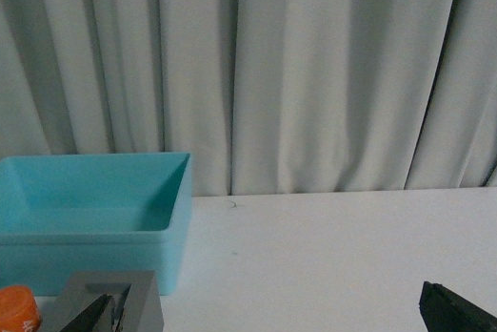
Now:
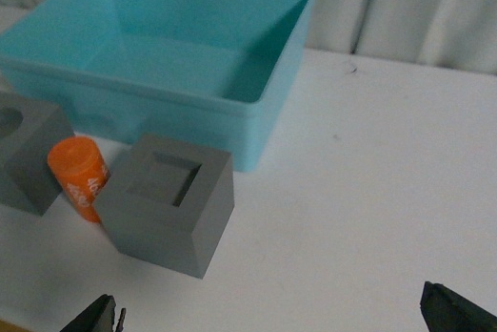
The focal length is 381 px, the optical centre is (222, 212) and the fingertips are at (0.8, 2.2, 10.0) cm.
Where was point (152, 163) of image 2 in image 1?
[85, 294]
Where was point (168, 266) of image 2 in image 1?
out of view
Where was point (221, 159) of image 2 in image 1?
[147, 276]
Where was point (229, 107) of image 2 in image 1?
[145, 236]
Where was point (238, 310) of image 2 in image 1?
out of view
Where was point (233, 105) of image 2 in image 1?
[148, 234]
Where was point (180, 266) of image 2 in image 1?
out of view
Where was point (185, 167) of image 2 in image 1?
[116, 292]
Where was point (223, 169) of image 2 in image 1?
[151, 282]
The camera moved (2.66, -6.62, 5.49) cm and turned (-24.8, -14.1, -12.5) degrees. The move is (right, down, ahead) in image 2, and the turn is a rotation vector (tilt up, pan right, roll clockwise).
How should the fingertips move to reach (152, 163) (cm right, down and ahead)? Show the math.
Same point in image 1: (85, 294)
Lens distortion: small
Corrected for the turn = (85, 294) rotated by (24.8, 14.1, 12.5) degrees = (188, 106)
Parallax in y = 106 − 163 = -57 px
Pixels from centre = 106 − 212 = -106 px
Depth = (focal length × move down − pixels from centre × move ahead) / parallax = (381 × (-6.62) − (-106) × 5.49) / (-57) = (-2522.22 − (-581.94)) / (-57) = -1940.28 / (-57) = 34.0 cm
Right of the camera = (x − centre x) × depth / focal length = (152 − 222) × 34.0 / 381 = -6.2 cm
Down from the camera = (y − centre y) × depth / focal length = (163 − 212) × 34.0 / 381 = -4.4 cm
From the fingertips = (right, down, depth) − fingertips = (-6.2, -4.4, 34.0) − (0.8, 2.2, 10.0) = (-7.0, -6.6, 24.0) cm
Would the fingertips close on that exact spot? no
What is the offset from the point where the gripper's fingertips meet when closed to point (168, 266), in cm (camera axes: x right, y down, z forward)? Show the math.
Same point in image 1: out of view, so can't triangulate
Depth by eye ≈ 35.7 cm
Right of the camera = (x − centre x) × depth / focal length = (168 − 222) × 35.7 / 381 = -5.1 cm
Down from the camera = (y − centre y) × depth / focal length = (266 − 212) × 35.7 / 381 = 5.1 cm
From the fingertips = (right, down, depth) − fingertips = (-5.1, 5.1, 35.7) − (0.8, 2.2, 10.0) = (-5.9, 2.9, 25.7) cm
Would the fingertips close on that exact spot? no
